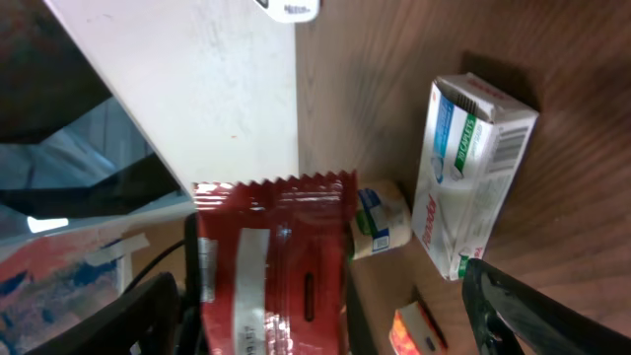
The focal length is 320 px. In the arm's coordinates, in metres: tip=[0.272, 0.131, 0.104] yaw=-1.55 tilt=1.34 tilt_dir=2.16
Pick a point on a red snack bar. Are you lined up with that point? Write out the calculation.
Red snack bar: at (272, 223)
Going straight down, the gripper lands: right of the image
Offset right in the image ≈ -0.023 m
Offset up in the image ≈ 0.004 m
Image right, in the arm's axes = (cos(yaw), sin(yaw)) = (cos(-1.55), sin(-1.55)) = (0.021, -1.000)
Image up, in the arm's axes = (-sin(yaw), cos(yaw)) = (1.000, 0.021)
Move = offset right * image right + offset up * image up = -0.023 * (0.021, -1.000) + 0.004 * (1.000, 0.021) = (0.004, 0.023) m
Target = tip + move = (0.272, 0.131) + (0.004, 0.023) = (0.276, 0.154) m
Length of the move = sqrt(0.004^2 + 0.023^2) = 0.023 m
Lined up (within 0.02 m)? 0.023 >= 0.02, so no
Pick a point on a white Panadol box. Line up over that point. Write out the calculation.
White Panadol box: at (480, 122)
Going straight down, the gripper lands: right of the image
Offset right in the image ≈ -0.053 m
Offset up in the image ≈ -0.007 m
Image right, in the arm's axes = (cos(yaw), sin(yaw)) = (cos(-1.55), sin(-1.55)) = (0.021, -1.000)
Image up, in the arm's axes = (-sin(yaw), cos(yaw)) = (1.000, 0.021)
Move = offset right * image right + offset up * image up = -0.053 * (0.021, -1.000) + (-0.007) * (1.000, 0.021) = (-0.008, 0.053) m
Target = tip + move = (0.272, 0.131) + (-0.008, 0.053) = (0.264, 0.184) m
Length of the move = sqrt((-0.008)^2 + 0.053^2) = 0.054 m
Already lined up (within 0.02 m)? 0.054 >= 0.02, so no
